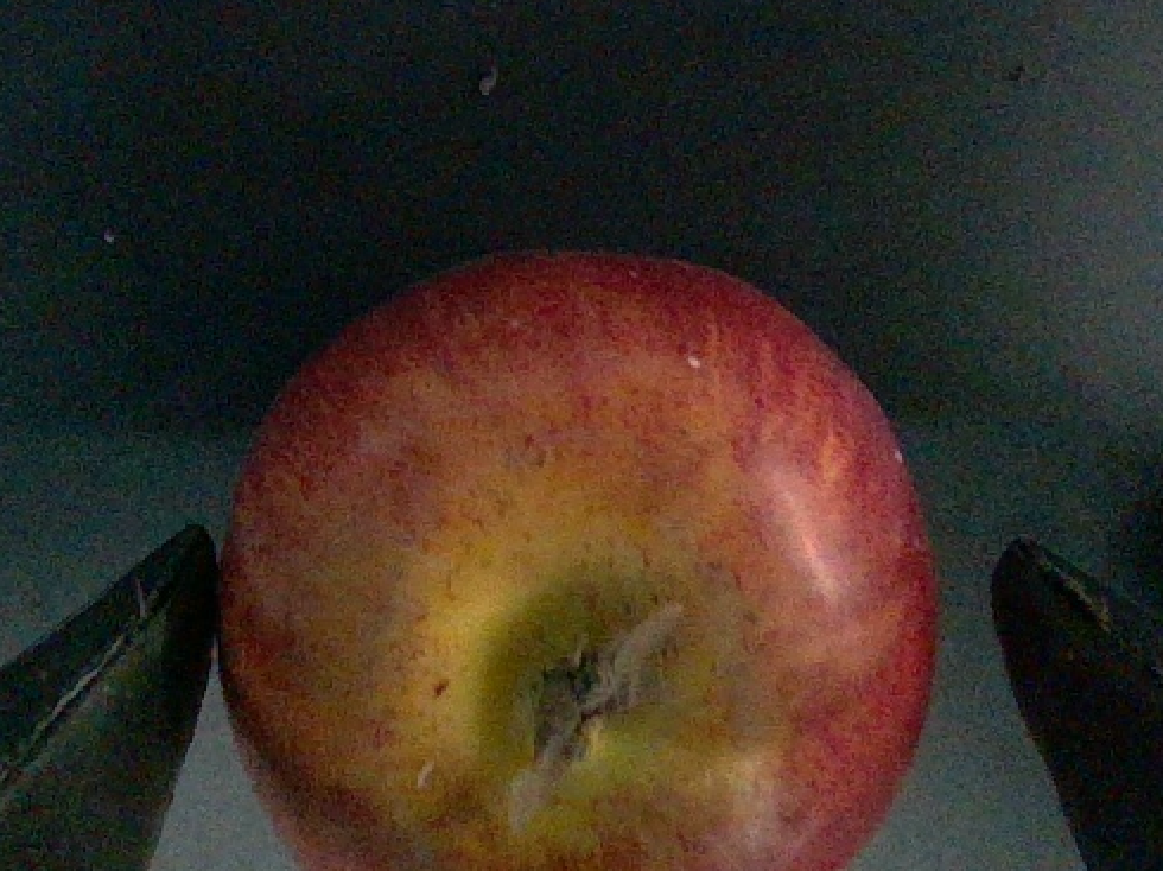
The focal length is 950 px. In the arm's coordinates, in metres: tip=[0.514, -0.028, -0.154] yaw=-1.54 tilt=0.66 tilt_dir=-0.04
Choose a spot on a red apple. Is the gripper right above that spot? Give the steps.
Red apple: at (573, 582)
Spot straight below the gripper: (601, 567)
Gap right in the picture ~ -0.006 m
Gap up in the picture ~ 0.001 m
Picture right, in the arm's axes = (cos(yaw), sin(yaw)) = (cos(-1.54), sin(-1.54)) = (0.031, -1.000)
Picture up, in the arm's axes = (-sin(yaw), cos(yaw)) = (1.000, 0.031)
Move = gap right * picture right + gap up * picture up = -0.006 * (0.031, -1.000) + 0.001 * (1.000, 0.031) = (0.001, 0.006) m
New position = tip + move = (0.514, -0.028) + (0.001, 0.006) = (0.515, -0.022) m
Distance to move = sqrt(0.001**2 + 0.006**2) = 0.006 m
Lined up (within 0.02 m)? 0.006 < 0.02, so yes
